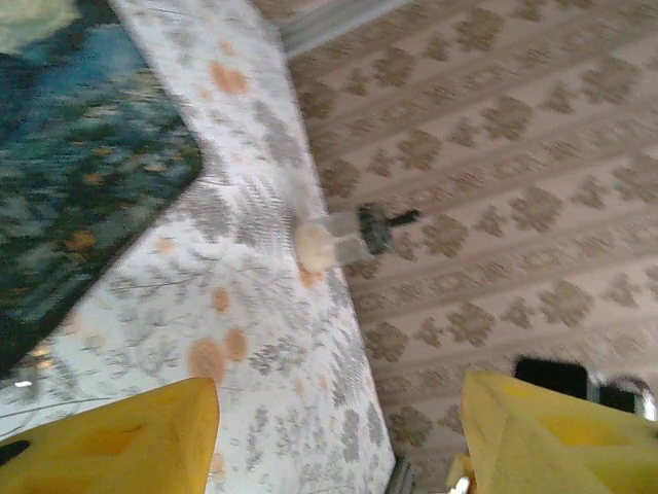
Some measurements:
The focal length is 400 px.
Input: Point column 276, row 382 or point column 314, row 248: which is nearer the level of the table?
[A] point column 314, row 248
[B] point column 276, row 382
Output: B
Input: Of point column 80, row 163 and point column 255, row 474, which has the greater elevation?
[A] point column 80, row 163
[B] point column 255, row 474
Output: A
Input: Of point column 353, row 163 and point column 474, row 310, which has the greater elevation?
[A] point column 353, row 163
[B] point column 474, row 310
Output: B
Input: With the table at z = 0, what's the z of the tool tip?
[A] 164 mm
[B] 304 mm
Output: A
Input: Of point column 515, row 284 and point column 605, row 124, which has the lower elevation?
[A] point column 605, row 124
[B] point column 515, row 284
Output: B
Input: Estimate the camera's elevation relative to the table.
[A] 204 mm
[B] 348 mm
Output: A
